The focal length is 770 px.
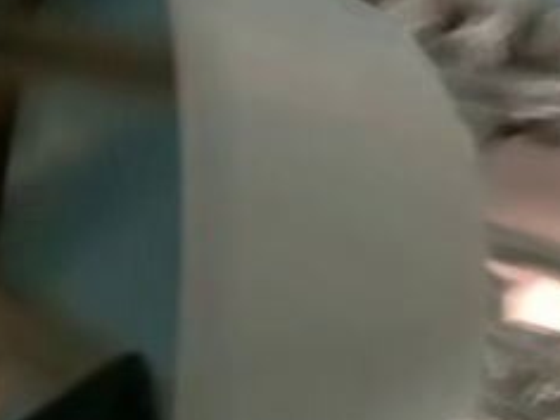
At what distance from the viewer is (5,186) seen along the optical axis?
0.18 meters

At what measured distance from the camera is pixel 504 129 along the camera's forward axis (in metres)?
0.31

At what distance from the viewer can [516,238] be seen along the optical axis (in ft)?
0.81

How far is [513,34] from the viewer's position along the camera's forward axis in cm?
30.4

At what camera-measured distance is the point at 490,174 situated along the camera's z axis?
11.56 inches

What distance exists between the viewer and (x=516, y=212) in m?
0.28

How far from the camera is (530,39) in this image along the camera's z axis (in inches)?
12.39

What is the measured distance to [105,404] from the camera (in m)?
0.09
